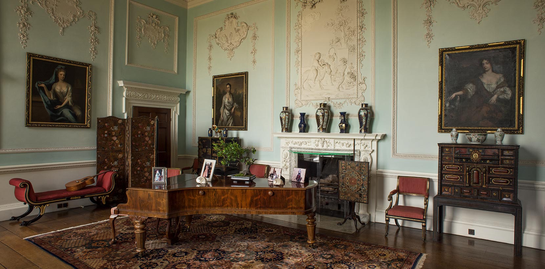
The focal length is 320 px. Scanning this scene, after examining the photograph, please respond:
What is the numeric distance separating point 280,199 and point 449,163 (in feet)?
8.95

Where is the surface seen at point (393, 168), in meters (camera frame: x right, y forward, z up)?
(2.21, 5.88, -0.61)

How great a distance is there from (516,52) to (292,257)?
4505 millimetres

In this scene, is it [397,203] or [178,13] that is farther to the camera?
[178,13]

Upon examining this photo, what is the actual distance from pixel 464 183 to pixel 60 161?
24.2 feet

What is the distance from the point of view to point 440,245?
4.72 metres

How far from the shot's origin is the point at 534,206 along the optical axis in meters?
4.76

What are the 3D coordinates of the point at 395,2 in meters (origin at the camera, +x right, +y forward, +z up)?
(2.25, 5.91, 2.42)

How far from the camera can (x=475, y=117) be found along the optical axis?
5.15 meters

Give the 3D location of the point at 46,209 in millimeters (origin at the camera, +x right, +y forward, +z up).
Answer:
(-4395, 6273, -1467)

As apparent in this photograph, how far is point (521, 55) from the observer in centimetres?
482

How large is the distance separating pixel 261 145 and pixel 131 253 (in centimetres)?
392

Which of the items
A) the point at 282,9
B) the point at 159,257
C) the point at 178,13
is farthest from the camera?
the point at 178,13

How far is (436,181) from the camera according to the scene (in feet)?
17.9

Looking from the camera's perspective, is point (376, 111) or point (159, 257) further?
point (376, 111)

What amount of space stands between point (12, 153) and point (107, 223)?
2.30 meters

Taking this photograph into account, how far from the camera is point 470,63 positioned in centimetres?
521

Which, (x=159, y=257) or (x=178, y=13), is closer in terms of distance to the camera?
(x=159, y=257)

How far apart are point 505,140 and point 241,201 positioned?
414 centimetres

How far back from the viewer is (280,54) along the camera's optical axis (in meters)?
7.30

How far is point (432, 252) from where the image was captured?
4418 mm

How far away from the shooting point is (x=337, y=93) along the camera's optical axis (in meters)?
6.50

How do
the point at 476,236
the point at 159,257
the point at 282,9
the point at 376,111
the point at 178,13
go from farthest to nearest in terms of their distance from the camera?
1. the point at 178,13
2. the point at 282,9
3. the point at 376,111
4. the point at 476,236
5. the point at 159,257
